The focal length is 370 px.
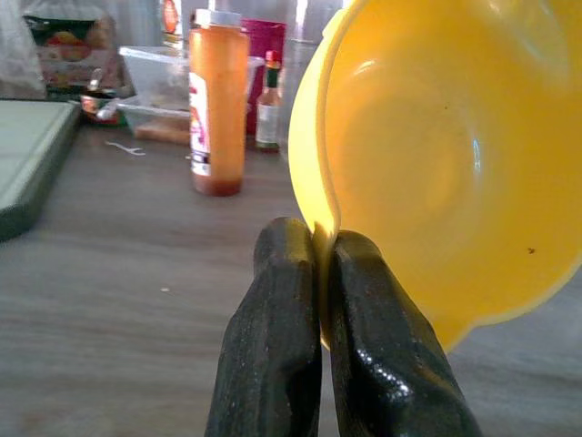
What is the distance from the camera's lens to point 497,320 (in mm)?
124

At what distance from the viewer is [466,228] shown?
0.508ft

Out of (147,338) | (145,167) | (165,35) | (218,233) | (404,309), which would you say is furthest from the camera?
(165,35)

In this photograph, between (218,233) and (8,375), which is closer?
(8,375)

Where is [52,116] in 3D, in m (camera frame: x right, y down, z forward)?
(-0.307, -0.130, 0.465)

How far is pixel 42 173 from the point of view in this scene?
1.062 feet

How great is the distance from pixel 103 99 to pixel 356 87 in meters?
0.470

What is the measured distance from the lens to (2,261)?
0.244m

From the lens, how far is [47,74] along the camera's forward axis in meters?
0.561

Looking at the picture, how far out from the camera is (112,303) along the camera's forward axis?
220mm

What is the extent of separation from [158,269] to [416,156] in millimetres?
186

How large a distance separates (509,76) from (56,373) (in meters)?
0.244

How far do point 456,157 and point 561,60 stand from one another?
0.163 feet

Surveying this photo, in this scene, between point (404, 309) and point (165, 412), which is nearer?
point (404, 309)

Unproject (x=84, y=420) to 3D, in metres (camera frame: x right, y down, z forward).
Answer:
(-0.091, 0.088, 0.159)

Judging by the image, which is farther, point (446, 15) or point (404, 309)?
point (446, 15)

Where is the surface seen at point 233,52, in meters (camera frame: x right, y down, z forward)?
(-0.050, -0.139, 0.307)

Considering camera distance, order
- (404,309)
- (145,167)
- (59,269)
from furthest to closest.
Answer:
(145,167)
(59,269)
(404,309)

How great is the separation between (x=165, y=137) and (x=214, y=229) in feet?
0.755

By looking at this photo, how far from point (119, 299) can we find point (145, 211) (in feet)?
0.377

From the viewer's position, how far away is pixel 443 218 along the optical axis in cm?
15.7

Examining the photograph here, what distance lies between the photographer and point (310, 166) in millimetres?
90

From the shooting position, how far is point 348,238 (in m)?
0.084
